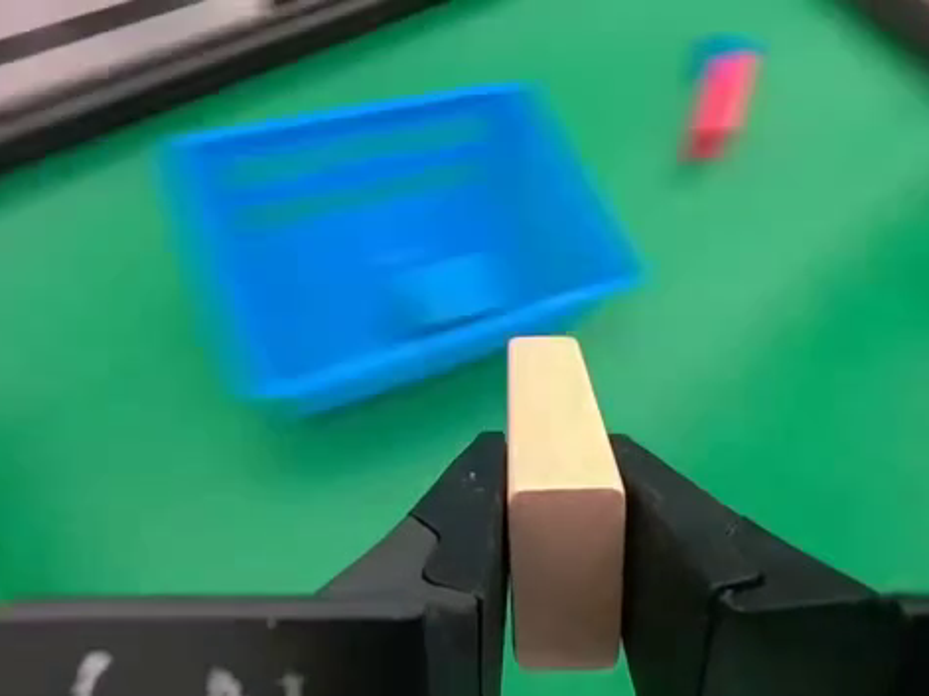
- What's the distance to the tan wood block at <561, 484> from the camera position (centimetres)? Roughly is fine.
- 8 centimetres from the camera.
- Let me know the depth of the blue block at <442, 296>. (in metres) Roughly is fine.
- I'd estimate 0.28 metres.
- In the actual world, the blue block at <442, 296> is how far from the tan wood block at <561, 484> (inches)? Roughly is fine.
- ~8 inches
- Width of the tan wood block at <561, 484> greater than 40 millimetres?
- no
